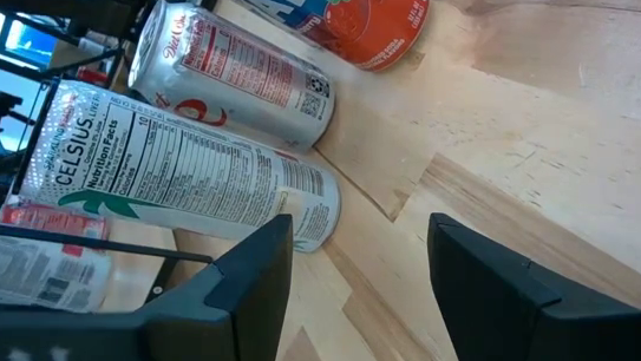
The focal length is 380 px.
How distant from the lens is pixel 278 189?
0.212 meters

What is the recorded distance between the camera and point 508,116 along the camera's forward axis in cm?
16.9

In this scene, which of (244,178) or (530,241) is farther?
(244,178)

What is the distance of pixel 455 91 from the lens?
0.195 m

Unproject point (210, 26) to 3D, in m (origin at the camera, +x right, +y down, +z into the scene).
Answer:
(-0.062, -0.087, 0.216)

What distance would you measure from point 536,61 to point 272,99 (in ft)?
0.483

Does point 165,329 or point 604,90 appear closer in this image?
point 165,329

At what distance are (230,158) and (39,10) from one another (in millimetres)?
499

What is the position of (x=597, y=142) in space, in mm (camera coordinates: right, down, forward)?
(103, -14, 138)

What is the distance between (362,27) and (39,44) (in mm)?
3582

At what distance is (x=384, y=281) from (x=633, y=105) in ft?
0.431

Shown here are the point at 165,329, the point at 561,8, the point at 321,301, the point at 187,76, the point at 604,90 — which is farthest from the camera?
the point at 321,301

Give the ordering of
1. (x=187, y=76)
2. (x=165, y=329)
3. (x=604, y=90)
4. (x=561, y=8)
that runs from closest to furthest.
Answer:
(x=165, y=329) < (x=604, y=90) < (x=561, y=8) < (x=187, y=76)

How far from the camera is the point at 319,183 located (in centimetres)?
23.4

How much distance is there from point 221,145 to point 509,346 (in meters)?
0.163

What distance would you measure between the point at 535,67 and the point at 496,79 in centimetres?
1.8

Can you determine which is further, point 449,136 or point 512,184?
point 449,136

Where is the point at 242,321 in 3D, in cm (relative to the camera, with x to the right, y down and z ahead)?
(-1.3, 2.4, 6.6)

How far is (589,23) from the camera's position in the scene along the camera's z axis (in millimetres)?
150

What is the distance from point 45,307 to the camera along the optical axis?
1.452 feet

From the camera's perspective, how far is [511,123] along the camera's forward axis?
0.548 feet

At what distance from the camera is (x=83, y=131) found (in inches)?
6.21

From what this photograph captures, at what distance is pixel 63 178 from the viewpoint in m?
0.157
